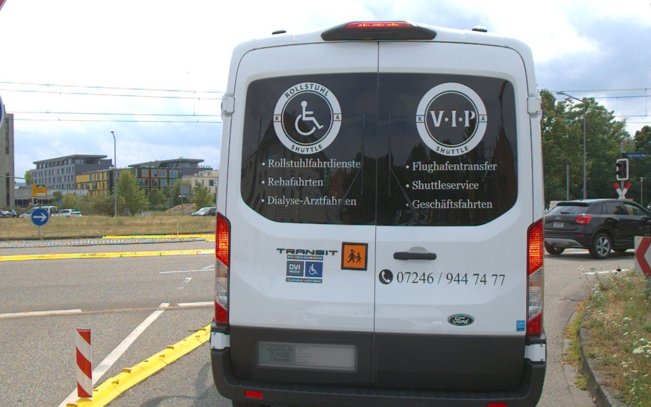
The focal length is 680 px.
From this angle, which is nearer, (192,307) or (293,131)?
(293,131)

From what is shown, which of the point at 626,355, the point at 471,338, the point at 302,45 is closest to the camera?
the point at 471,338

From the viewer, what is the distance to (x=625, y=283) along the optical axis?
11.2 meters

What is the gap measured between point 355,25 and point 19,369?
4.43 metres

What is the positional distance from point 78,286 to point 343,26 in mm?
9624

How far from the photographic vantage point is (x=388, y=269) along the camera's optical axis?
384 centimetres

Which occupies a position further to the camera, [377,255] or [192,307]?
[192,307]

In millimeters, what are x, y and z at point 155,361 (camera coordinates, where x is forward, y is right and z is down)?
(6161, -1550, 1369)

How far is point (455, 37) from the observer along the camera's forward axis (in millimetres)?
3967

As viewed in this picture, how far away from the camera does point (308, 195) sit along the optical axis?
4016 millimetres

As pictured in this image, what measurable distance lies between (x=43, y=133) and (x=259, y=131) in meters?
2.28

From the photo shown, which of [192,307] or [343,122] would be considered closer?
[343,122]

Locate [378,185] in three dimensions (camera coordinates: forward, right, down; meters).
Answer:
(3.82, 0.29, -0.09)

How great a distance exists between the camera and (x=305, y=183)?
3910 mm

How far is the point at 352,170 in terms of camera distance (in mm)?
3995

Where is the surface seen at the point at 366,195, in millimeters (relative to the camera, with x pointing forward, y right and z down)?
(3817, 226, -41)

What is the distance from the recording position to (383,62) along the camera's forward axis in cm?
388

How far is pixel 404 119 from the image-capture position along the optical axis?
3940 mm

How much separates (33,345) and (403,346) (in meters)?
5.05

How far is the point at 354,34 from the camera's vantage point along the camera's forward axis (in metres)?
3.95

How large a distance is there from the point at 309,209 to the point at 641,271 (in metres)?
7.21

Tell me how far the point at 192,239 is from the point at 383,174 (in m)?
20.3

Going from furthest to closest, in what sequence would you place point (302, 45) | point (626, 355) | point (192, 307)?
1. point (192, 307)
2. point (626, 355)
3. point (302, 45)
